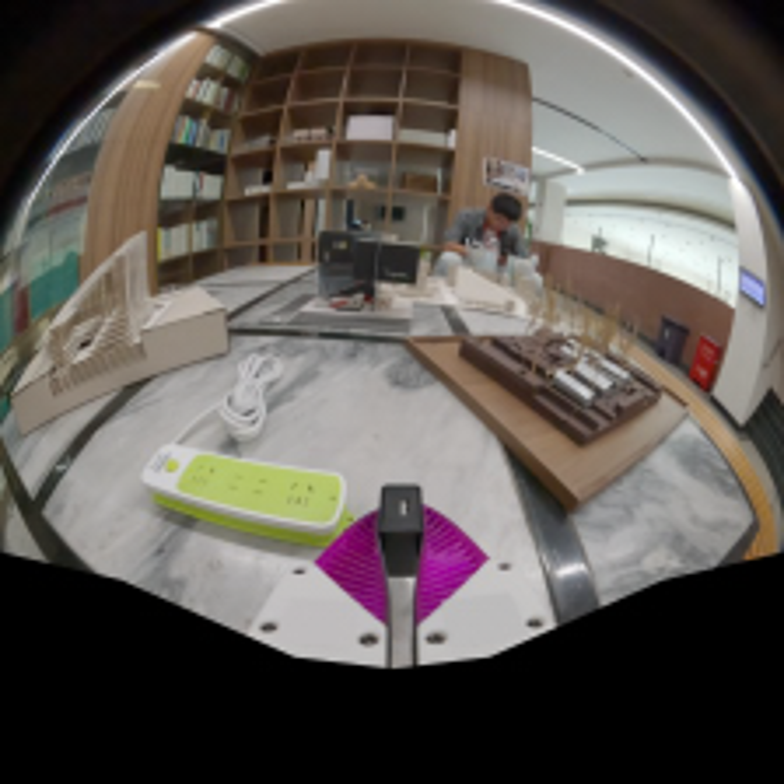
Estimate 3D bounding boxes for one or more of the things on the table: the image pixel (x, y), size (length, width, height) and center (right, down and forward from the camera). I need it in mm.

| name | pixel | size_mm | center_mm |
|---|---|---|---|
| green power strip | [281, 502] | [198, 58, 31] | [-133, 91, 227] |

